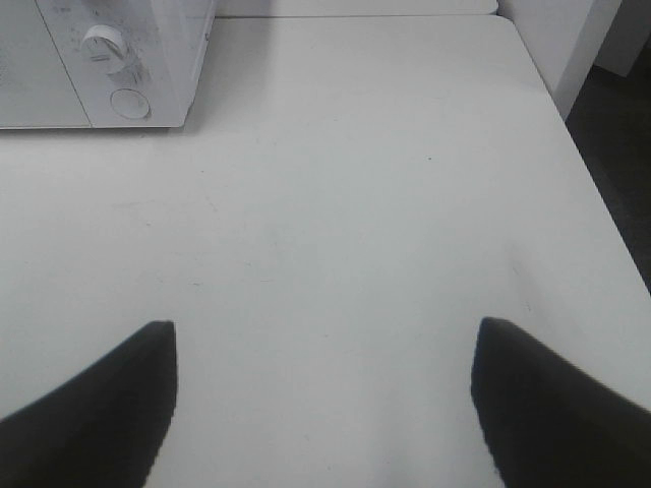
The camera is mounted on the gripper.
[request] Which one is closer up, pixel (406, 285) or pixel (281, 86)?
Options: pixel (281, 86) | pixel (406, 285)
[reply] pixel (406, 285)
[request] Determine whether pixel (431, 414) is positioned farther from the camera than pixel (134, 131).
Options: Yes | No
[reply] No
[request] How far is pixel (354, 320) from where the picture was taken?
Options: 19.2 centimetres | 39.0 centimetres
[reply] 39.0 centimetres
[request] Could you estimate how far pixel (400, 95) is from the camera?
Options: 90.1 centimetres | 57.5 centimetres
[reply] 57.5 centimetres
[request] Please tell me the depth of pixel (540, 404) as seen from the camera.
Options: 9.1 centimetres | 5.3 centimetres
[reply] 9.1 centimetres
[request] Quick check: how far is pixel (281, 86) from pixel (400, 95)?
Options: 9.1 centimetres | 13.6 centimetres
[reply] 13.6 centimetres
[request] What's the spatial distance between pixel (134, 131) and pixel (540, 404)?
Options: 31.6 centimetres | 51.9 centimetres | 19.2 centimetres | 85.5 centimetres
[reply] 51.9 centimetres
